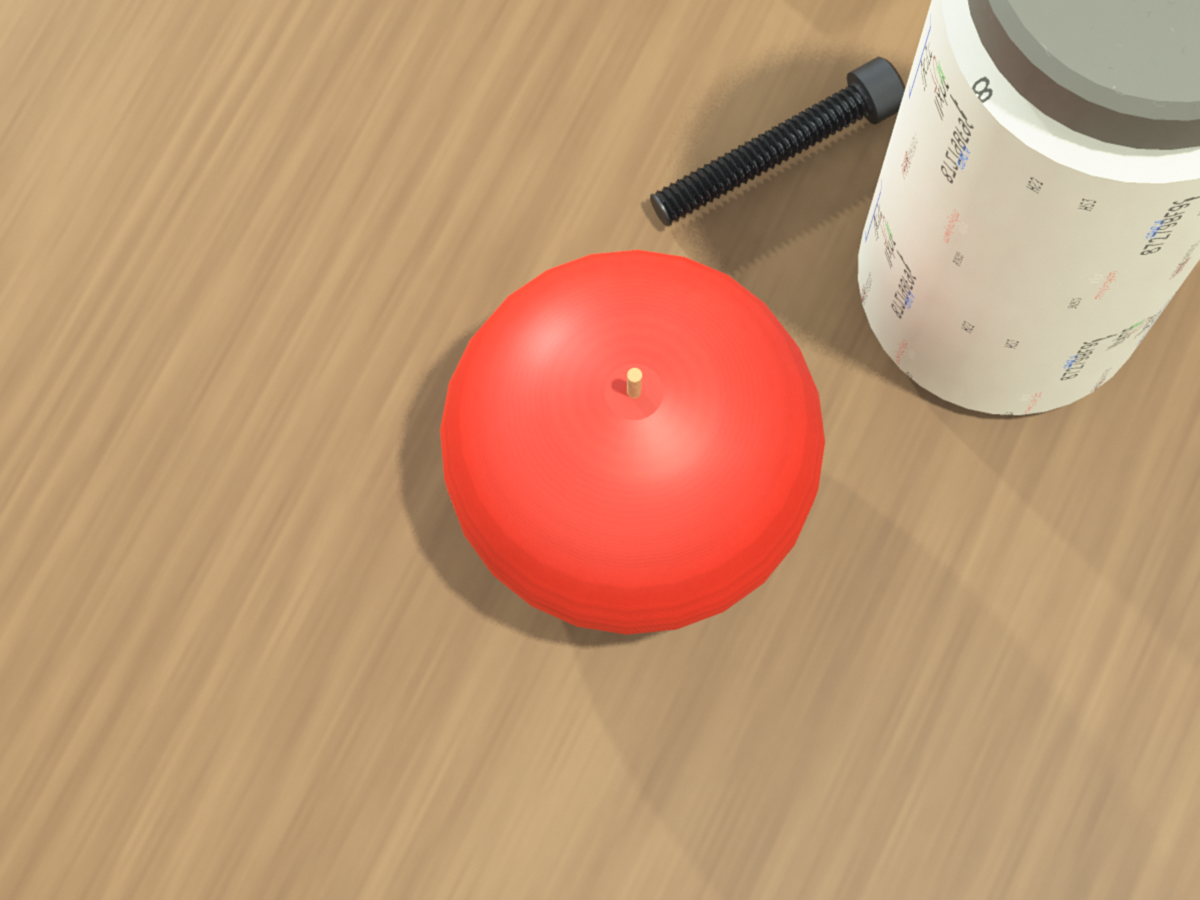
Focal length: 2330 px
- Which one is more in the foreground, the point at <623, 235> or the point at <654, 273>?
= point at <654, 273>
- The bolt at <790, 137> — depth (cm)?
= 48.7
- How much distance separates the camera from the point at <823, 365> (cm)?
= 48.3
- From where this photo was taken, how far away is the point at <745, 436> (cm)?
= 41.5
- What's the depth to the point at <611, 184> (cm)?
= 49.4
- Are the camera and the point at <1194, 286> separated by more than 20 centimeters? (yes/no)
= Yes.
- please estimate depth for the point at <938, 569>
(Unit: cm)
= 47.1
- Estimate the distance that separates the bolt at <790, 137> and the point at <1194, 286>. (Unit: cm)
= 9.0
